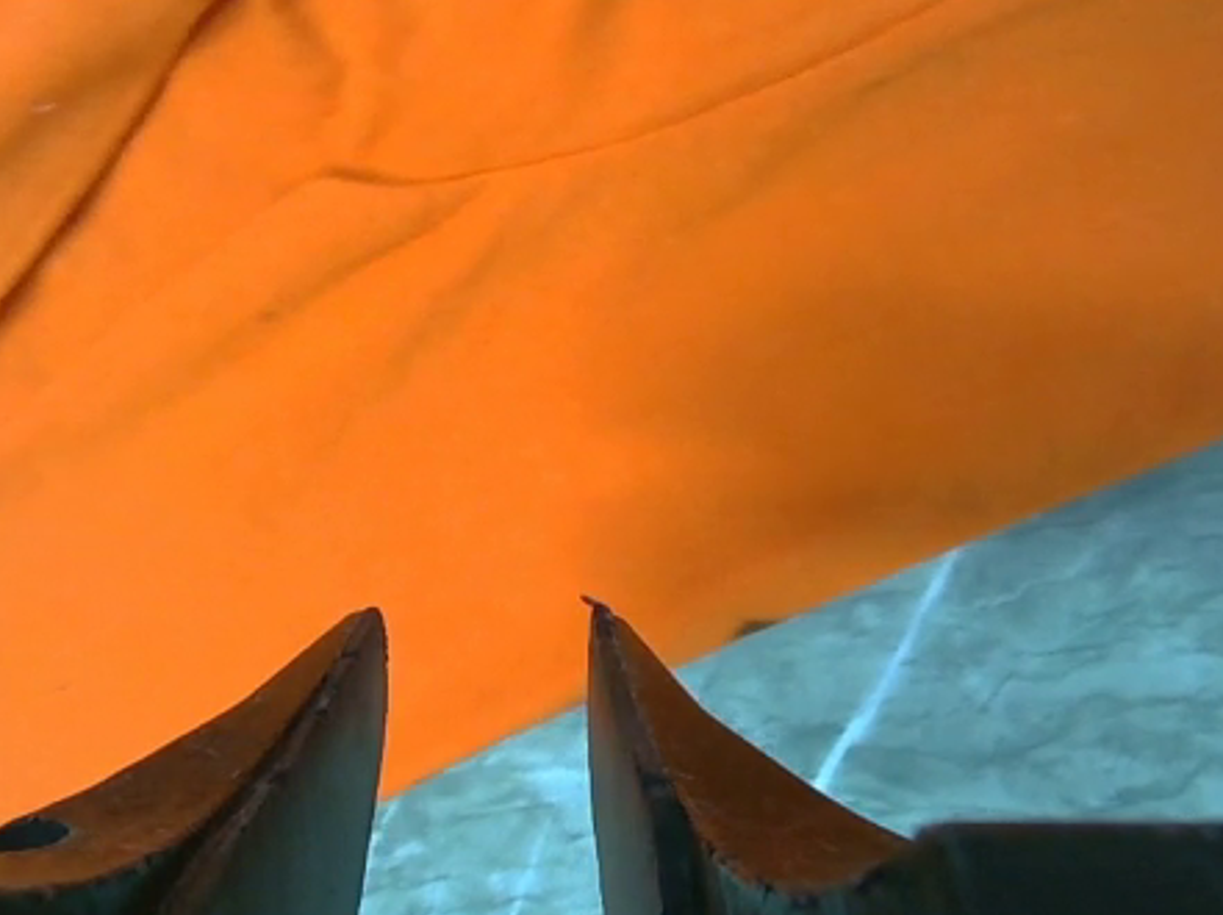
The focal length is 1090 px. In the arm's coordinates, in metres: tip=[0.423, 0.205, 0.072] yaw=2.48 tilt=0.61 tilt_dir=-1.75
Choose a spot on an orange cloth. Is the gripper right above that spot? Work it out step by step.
Orange cloth: pixel (162, 256)
Spot straight below the gripper: (581, 522)
Gap right in the picture ≈ -0.079 m
Gap up in the picture ≈ 0.045 m
Picture right, in the arm's axes = (cos(yaw), sin(yaw)) = (cos(2.48), sin(2.48)) = (-0.789, 0.614)
Picture up, in the arm's axes = (-sin(yaw), cos(yaw)) = (-0.614, -0.789)
Move = gap right × picture right + gap up × picture up = -0.079 × (-0.789, 0.614) + 0.045 × (-0.614, -0.789) = (0.035, -0.084) m
Target = tip + move = (0.423, 0.205) + (0.035, -0.084) = (0.458, 0.121) m
Length of the move = √(0.035² + (-0.084)²) = 0.091 m
Lined up (within 0.02 m)? 0.091 ≥ 0.02, so no
